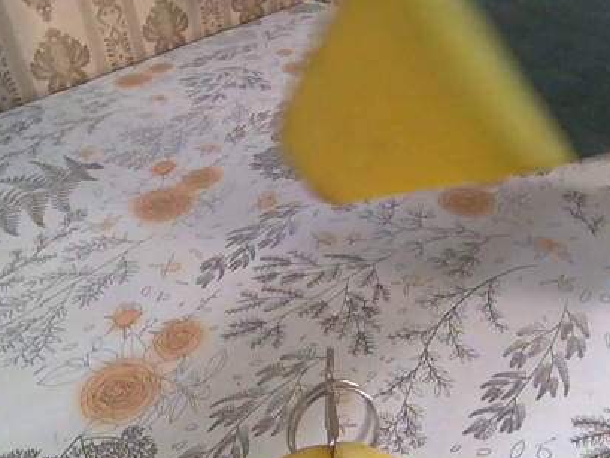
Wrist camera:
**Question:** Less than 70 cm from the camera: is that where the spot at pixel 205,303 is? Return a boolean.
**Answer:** True

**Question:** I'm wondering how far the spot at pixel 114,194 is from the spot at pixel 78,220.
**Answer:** 3.7 cm

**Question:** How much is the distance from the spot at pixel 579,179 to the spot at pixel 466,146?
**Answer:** 40.6 cm

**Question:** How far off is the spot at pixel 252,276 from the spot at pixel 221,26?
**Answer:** 52.2 cm

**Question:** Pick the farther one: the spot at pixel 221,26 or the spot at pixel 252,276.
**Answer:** The spot at pixel 221,26

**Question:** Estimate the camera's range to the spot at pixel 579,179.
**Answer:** 42.6 cm

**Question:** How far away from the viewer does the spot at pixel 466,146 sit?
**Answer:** 6.7 cm

